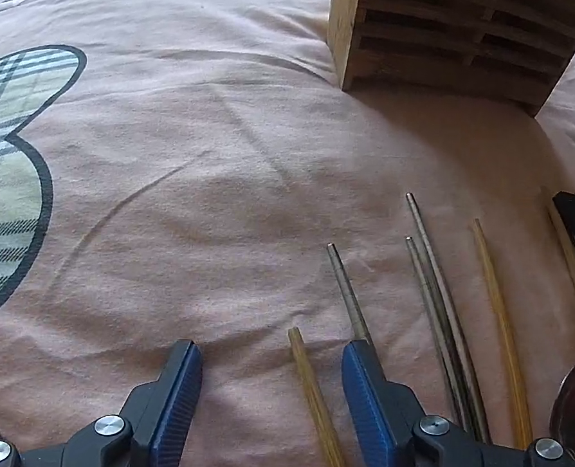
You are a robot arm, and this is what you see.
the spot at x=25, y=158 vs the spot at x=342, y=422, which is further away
the spot at x=25, y=158
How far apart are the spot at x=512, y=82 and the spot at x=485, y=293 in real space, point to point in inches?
5.7 inches
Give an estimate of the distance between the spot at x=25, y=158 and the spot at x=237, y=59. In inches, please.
4.9 inches
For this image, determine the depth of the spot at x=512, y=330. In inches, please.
5.3 inches
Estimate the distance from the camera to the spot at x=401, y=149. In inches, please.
7.2 inches
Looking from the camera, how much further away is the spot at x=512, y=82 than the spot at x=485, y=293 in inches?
2.4 inches
